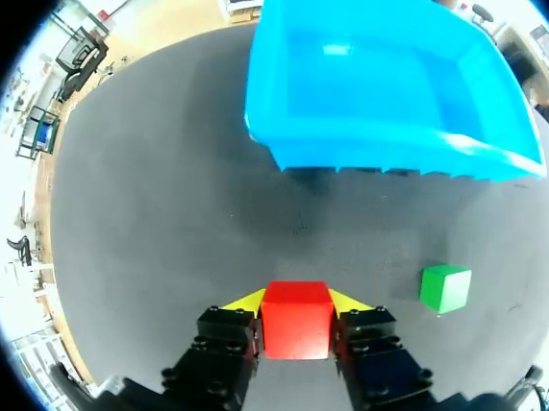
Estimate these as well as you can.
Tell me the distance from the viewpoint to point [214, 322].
It's 7.1 centimetres away.
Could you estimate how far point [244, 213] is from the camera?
Around 13.9 centimetres.
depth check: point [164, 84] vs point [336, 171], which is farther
Point [164, 84] is farther.
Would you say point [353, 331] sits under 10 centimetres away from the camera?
Yep
